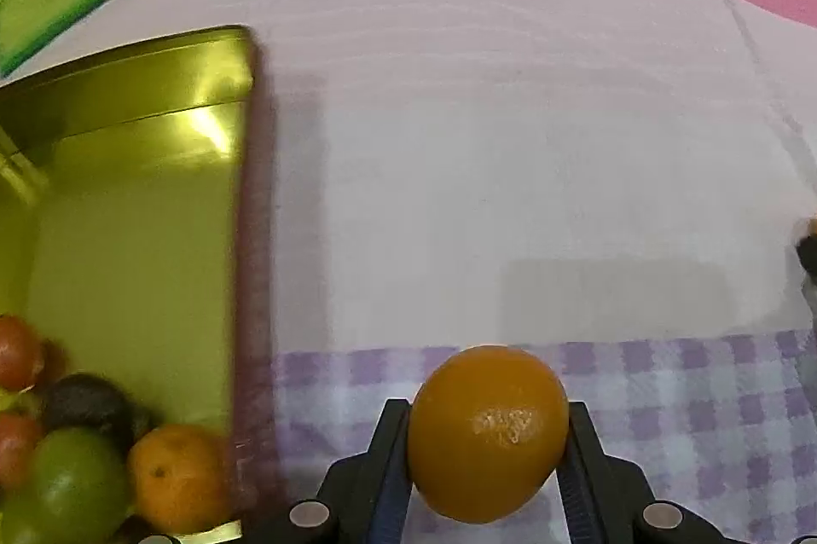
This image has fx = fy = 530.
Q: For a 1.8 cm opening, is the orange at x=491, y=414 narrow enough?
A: Nope.
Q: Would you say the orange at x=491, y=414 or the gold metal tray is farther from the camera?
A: The gold metal tray.
